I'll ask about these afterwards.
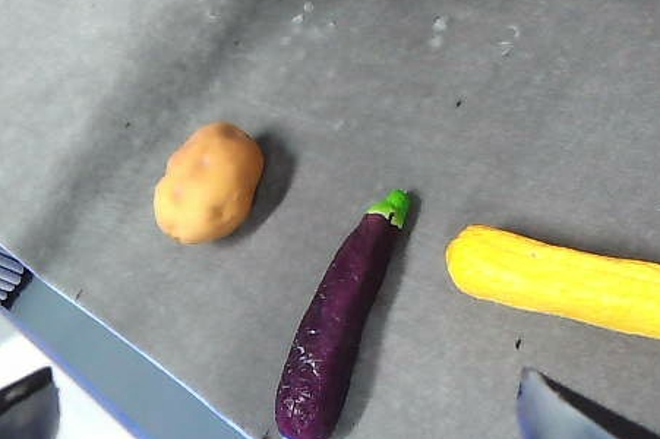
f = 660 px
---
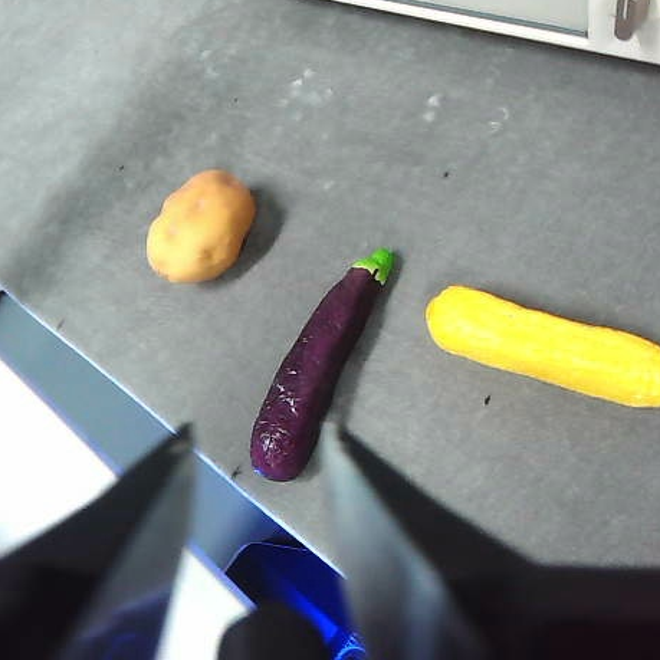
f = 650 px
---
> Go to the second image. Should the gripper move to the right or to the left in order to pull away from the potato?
right
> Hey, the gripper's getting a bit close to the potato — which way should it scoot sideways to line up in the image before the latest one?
left
